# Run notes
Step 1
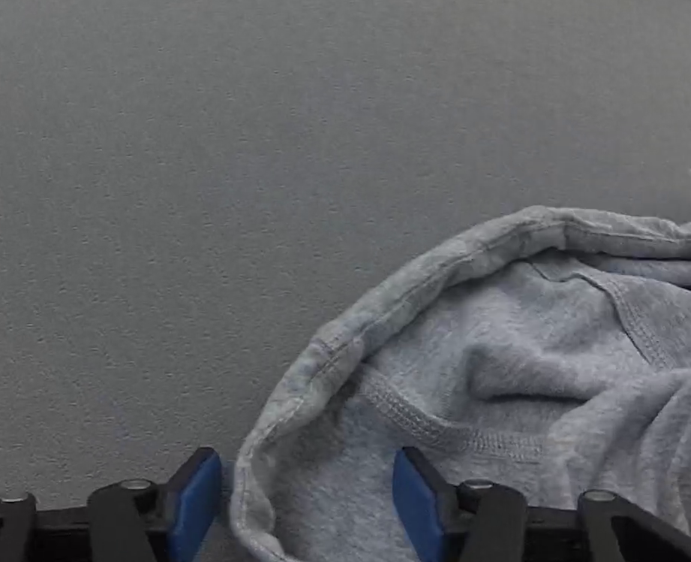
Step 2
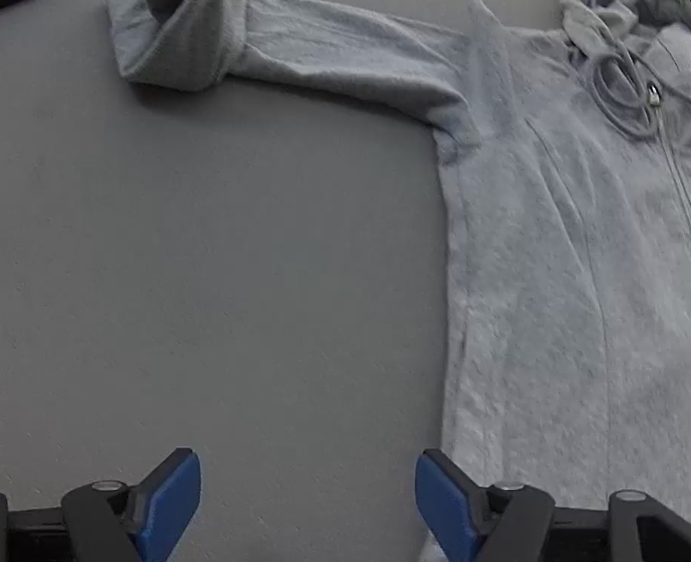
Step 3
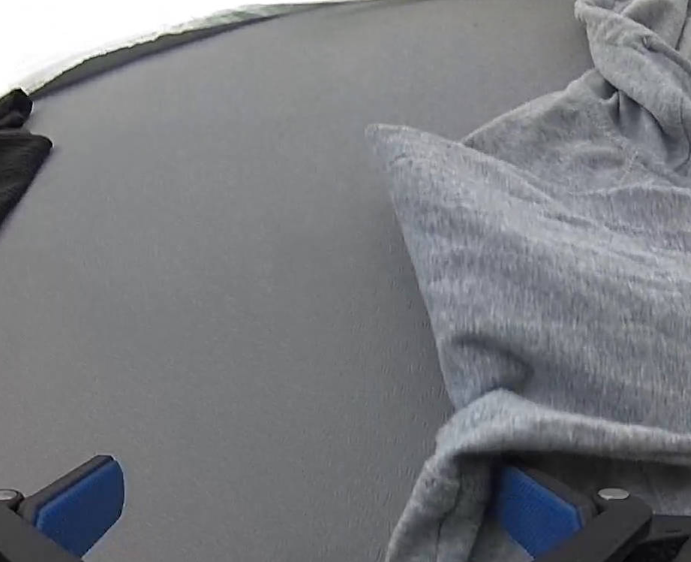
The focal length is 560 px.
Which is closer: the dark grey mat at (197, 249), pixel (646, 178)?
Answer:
pixel (646, 178)
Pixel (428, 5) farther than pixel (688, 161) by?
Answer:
By about 18.5 cm.
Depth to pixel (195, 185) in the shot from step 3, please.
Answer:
Close to 31.7 cm.
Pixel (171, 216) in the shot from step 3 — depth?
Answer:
Roughly 30.4 cm.
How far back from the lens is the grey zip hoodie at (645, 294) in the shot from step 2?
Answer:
Somewhere near 28.8 cm.
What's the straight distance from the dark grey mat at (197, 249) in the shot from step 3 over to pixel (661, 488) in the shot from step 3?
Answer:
roughly 23.2 cm
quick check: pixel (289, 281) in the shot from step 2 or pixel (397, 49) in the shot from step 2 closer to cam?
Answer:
It looks like pixel (289, 281) in the shot from step 2 is nearer.
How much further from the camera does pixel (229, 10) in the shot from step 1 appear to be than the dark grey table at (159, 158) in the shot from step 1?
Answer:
It's 3.9 cm farther away.
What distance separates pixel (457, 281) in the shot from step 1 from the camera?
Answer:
16.3 cm.
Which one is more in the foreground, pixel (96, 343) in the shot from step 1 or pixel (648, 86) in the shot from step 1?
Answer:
The nearer one is pixel (96, 343) in the shot from step 1.
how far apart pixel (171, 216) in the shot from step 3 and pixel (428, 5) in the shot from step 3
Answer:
The distance is about 26.2 cm.
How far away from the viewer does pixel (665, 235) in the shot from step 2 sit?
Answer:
Approximately 32.8 cm.
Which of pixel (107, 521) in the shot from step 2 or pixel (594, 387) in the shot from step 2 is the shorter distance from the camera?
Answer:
Pixel (107, 521) in the shot from step 2 is closer.
